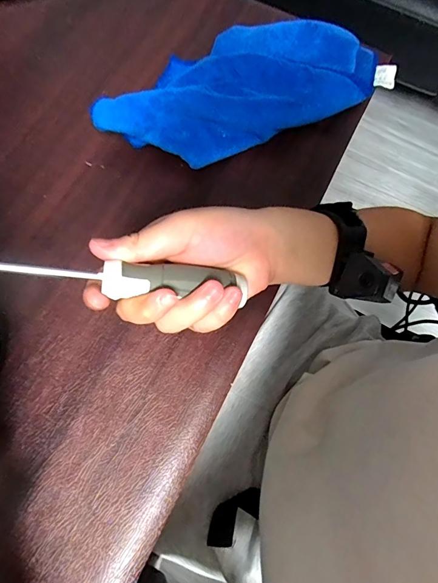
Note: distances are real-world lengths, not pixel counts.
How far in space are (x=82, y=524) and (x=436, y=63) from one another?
1.403 metres

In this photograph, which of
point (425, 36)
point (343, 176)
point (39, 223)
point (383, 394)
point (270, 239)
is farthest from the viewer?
point (343, 176)

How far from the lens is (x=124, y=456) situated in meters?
0.306

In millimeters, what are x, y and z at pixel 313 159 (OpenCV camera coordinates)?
(104, -146, 411)

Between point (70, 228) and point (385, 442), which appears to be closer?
point (385, 442)

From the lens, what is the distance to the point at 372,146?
1.348 m

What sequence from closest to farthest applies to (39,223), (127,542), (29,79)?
(127,542)
(39,223)
(29,79)

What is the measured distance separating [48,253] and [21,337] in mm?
82

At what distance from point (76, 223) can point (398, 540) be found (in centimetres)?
36.5

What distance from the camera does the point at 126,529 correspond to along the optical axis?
289 millimetres

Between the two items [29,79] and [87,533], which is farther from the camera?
[29,79]

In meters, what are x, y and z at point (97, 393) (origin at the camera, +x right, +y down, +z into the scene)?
(-0.104, 0.088, 0.321)

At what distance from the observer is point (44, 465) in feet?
0.994

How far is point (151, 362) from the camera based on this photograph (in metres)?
0.330

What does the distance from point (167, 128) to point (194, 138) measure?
0.028 meters

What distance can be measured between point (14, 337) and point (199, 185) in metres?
0.231

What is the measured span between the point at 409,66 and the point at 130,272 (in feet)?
4.342

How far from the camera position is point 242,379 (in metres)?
0.522

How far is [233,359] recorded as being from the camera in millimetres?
337

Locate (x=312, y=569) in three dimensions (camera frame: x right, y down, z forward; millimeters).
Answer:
(69, 205, 274)

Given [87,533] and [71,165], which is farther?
[71,165]

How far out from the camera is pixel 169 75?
418 millimetres

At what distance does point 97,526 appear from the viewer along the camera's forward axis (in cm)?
28.9
